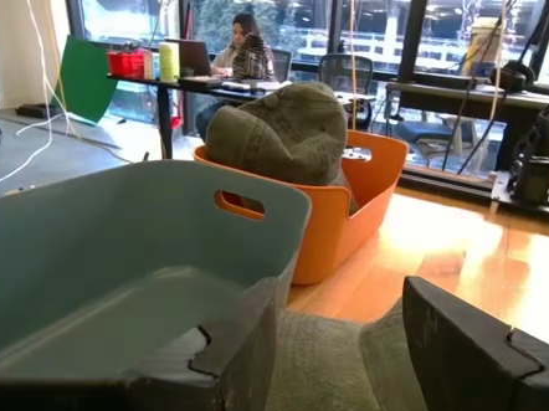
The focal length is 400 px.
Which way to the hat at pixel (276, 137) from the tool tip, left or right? left
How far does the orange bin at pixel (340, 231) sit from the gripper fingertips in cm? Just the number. 31.1
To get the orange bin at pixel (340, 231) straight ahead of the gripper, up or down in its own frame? down
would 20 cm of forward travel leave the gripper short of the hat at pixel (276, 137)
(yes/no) yes
